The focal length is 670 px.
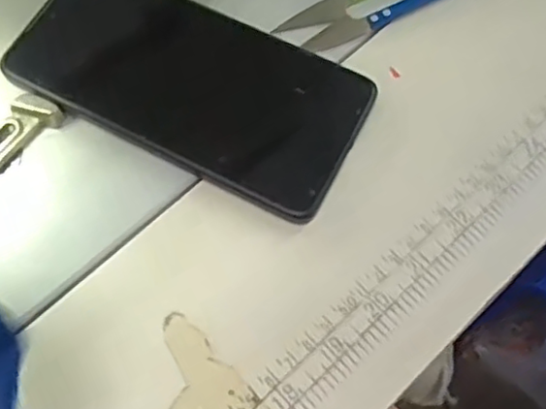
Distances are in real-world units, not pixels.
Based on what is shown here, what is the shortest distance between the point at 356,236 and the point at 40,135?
0.498 ft

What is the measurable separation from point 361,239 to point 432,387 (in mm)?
250

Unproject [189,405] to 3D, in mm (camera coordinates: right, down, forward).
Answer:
(-32, 78, 264)

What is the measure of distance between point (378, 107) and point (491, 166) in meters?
0.057

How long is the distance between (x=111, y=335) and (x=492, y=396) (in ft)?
1.971

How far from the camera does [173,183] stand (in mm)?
295

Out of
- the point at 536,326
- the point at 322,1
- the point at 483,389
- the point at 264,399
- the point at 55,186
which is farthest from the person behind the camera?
the point at 483,389

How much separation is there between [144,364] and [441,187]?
0.483 ft

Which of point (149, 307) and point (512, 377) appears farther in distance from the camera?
point (512, 377)

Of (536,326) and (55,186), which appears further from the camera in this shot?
(536,326)

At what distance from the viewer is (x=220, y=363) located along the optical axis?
0.270 m

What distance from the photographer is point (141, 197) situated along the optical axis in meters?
0.294

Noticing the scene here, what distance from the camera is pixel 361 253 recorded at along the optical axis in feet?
0.942

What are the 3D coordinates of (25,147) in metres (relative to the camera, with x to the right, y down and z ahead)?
(-0.114, -0.026, 0.305)

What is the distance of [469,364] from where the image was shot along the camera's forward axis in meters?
0.768

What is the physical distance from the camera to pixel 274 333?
274 mm

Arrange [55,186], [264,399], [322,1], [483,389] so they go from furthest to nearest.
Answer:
[483,389] > [322,1] > [55,186] > [264,399]

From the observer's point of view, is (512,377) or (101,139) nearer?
(101,139)

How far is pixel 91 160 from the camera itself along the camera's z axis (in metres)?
0.303

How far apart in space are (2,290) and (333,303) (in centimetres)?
13.5

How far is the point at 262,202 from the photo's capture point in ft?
0.937

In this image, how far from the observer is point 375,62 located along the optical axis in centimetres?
31.9

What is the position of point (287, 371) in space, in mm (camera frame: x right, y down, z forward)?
(6, 66, 269)
